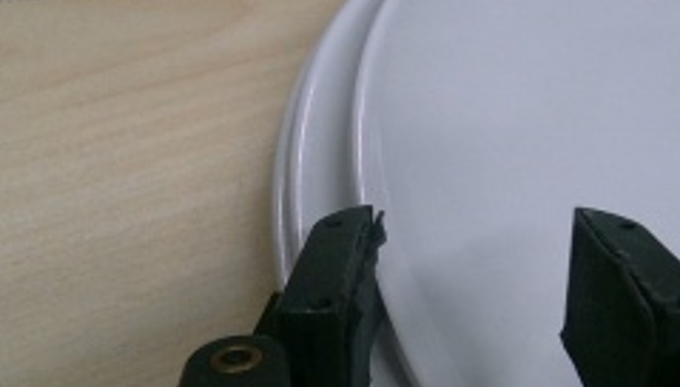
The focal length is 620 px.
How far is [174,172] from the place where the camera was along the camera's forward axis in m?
0.141

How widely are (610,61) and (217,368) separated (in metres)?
0.153

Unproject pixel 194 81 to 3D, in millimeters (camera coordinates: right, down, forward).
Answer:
(-33, -26, 154)

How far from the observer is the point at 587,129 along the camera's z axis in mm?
164

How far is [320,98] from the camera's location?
4.87 inches

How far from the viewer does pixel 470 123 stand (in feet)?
0.478

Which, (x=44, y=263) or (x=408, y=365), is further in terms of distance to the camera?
(x=44, y=263)

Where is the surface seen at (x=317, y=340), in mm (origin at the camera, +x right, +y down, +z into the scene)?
(-2, 17, 72)

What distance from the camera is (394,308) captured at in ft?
0.312

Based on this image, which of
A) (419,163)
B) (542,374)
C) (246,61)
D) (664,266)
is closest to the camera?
(664,266)

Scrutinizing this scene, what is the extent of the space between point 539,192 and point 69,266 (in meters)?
0.104

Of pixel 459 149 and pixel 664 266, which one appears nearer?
pixel 664 266

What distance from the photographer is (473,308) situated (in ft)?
0.366

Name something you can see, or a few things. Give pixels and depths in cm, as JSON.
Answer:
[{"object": "top plate", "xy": [615, 103], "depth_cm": 17.1}]

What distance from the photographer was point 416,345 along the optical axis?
93 millimetres

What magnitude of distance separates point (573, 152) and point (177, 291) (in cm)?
10.4

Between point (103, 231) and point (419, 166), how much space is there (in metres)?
0.065

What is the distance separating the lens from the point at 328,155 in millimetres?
116
